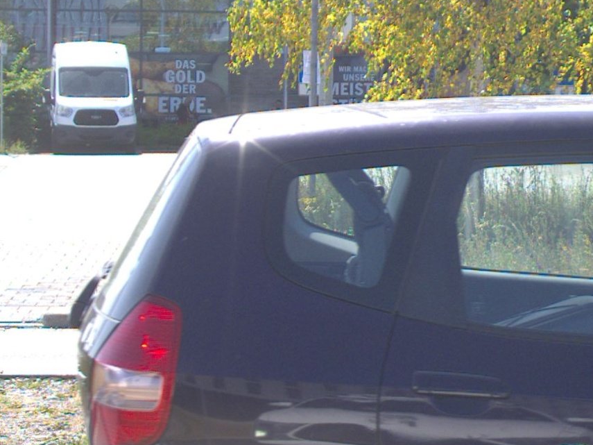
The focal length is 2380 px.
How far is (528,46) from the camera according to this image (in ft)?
75.1

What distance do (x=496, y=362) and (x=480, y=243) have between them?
0.78m

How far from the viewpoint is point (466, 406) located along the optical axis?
5.06 m

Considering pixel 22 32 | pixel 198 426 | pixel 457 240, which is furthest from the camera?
pixel 22 32

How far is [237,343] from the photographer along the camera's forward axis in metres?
6.20

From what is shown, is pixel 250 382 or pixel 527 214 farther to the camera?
pixel 527 214

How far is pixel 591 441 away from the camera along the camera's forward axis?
5.06 meters

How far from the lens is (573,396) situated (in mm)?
5013

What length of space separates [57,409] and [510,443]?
0.98 m

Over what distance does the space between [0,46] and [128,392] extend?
64.0 m

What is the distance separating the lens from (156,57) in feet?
225

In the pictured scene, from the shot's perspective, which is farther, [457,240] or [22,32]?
[22,32]

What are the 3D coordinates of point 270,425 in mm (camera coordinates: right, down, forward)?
(-55, 430, 5082)

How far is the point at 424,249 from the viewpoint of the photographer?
544 centimetres

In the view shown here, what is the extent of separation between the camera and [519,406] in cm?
507

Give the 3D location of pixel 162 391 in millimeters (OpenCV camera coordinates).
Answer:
(-287, 359, 5105)

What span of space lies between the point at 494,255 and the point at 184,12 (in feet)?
210

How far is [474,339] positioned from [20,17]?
6362 centimetres

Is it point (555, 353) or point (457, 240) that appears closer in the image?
point (555, 353)

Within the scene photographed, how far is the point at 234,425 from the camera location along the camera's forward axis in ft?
16.6

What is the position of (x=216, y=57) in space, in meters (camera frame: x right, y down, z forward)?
(-2.32, -4.71, 68.74)

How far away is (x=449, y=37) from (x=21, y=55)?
4640 centimetres

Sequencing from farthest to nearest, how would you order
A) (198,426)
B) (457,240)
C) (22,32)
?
(22,32) → (457,240) → (198,426)
